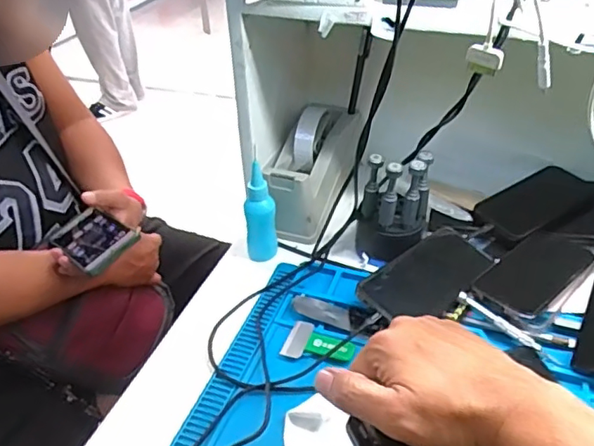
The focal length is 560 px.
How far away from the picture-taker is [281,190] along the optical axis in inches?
24.34

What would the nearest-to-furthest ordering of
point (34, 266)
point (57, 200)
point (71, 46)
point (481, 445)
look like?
point (481, 445), point (34, 266), point (57, 200), point (71, 46)

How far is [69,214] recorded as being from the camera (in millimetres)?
826

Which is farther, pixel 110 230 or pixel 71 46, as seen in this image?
pixel 71 46

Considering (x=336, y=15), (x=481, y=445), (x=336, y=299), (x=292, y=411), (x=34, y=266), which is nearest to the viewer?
(x=481, y=445)

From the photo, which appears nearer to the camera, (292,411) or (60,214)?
(292,411)

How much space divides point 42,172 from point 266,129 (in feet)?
1.134

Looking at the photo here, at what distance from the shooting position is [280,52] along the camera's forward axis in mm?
664

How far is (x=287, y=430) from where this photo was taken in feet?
1.513

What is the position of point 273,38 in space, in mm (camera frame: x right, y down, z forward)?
(-27, -210, 636)

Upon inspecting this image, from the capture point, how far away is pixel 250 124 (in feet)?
2.048

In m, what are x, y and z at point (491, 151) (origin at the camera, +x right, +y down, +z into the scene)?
(0.254, -0.093, 0.712)

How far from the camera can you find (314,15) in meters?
0.540

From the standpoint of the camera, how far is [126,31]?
8.605 ft

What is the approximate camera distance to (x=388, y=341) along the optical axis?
354 millimetres

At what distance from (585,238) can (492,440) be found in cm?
42.5

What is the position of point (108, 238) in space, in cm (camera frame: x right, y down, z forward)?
(-24.4, 2.1, 73.8)

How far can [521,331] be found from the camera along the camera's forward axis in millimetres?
524

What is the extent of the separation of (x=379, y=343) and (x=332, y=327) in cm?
19.8

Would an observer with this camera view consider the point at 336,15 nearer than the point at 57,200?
Yes

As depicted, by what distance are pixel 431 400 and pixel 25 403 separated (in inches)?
24.99

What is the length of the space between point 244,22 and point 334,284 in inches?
11.32

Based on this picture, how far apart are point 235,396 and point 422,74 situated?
46.5 centimetres
